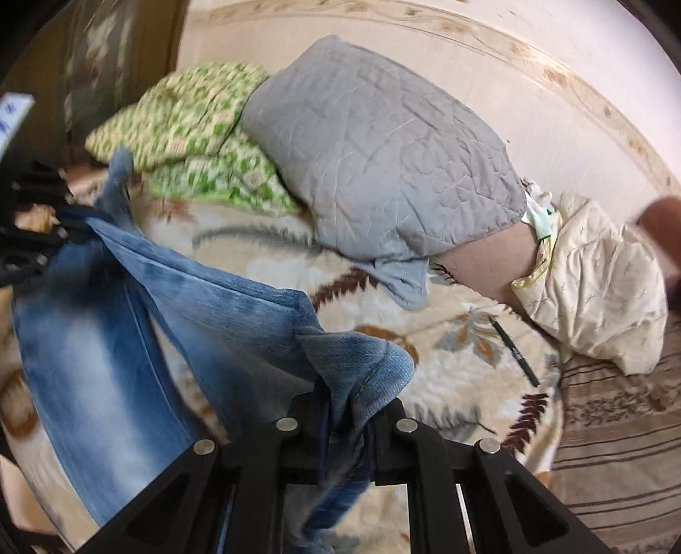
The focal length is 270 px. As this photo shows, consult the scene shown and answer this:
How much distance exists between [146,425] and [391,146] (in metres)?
0.468

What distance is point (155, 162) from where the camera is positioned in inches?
17.68

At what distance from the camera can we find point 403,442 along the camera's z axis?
0.066 meters

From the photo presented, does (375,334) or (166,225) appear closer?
(375,334)

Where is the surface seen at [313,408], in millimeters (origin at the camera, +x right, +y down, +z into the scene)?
(-8, 41, 77)

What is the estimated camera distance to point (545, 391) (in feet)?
1.066

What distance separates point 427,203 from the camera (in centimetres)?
38.5

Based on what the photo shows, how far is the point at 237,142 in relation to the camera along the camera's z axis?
52.0cm

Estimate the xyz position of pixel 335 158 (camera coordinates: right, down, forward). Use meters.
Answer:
(-0.008, -0.190, 0.405)

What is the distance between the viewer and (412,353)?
339mm

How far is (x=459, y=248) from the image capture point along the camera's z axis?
1.569 ft

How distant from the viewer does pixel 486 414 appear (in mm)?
281

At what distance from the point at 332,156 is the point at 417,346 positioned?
1.033ft

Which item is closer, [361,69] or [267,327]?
[267,327]

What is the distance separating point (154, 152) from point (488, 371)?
0.747m

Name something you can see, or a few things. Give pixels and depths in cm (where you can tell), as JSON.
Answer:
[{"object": "grey quilted cover", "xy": [382, 152], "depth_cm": 39.4}, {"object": "brown striped sheet", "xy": [624, 431]}, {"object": "black pen", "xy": [514, 351], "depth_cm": 38.3}, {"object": "cream crumpled quilt", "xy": [598, 293]}]

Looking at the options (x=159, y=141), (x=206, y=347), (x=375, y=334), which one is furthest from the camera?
(x=159, y=141)

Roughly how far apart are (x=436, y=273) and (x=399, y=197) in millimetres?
183
